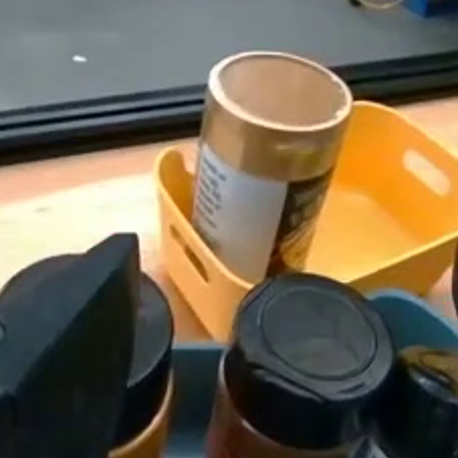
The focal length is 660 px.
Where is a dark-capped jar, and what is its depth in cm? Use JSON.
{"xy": [307, 339], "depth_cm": 17.4}
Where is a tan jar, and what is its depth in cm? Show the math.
Position in the image: (265, 168)
Edge pixels: (196, 159), (329, 180)
Size in pixels = sqrt((329 - 196)^2 + (180 - 159)^2) = 135 px
Actual size: about 5.5 cm
Depth = focal length * actual size / size in pixels = 660 * 5.5 / 135 = 26.9 cm
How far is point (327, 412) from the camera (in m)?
0.164
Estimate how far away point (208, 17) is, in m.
2.606
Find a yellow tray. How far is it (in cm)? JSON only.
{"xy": [418, 196], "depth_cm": 36.3}
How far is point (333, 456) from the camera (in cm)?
17.6
